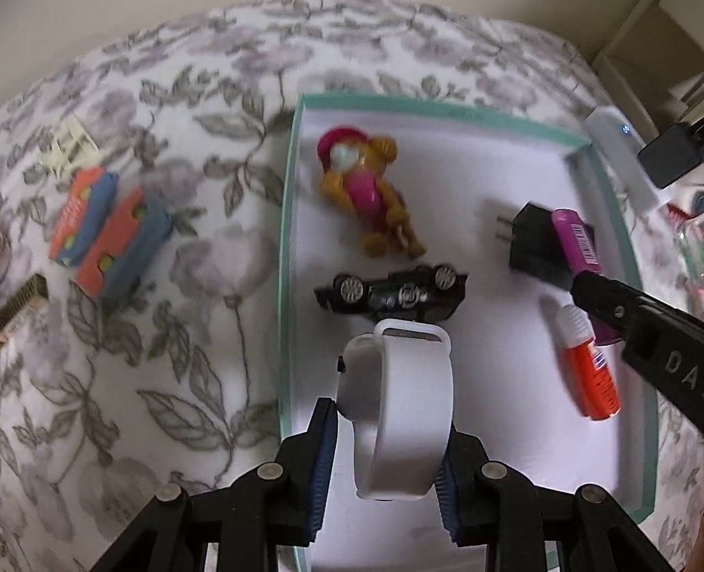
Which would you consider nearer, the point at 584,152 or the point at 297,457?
the point at 297,457

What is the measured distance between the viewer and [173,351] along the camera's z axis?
16.7 centimetres

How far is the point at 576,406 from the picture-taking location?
0.552 ft

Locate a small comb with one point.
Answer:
(18, 310)

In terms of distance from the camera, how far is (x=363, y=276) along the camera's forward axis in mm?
184

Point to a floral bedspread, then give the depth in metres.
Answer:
[169,355], 0.166 metres

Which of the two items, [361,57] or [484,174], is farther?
[361,57]

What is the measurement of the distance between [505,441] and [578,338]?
0.075 meters

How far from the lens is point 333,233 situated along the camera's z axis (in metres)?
0.191

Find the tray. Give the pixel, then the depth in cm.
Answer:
[285, 284], 16.0 cm

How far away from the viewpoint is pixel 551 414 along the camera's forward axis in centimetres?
16.6

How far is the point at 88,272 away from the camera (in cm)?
15.8

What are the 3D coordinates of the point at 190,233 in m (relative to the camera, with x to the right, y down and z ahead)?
(-0.098, -0.034, 0.189)

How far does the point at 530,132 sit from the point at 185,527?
29.2cm

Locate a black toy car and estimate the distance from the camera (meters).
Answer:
[395, 293], 0.150 meters

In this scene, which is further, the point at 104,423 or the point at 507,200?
the point at 507,200

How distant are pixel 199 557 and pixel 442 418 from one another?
0.074 metres

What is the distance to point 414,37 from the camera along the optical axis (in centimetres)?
27.0

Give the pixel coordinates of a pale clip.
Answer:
(67, 144)

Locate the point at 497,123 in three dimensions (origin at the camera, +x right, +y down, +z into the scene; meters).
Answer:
(0.102, -0.121, 0.210)

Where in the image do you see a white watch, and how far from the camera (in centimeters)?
(397,412), 8.0 centimeters

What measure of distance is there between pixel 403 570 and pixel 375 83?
1.098 ft

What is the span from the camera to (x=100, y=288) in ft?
0.512
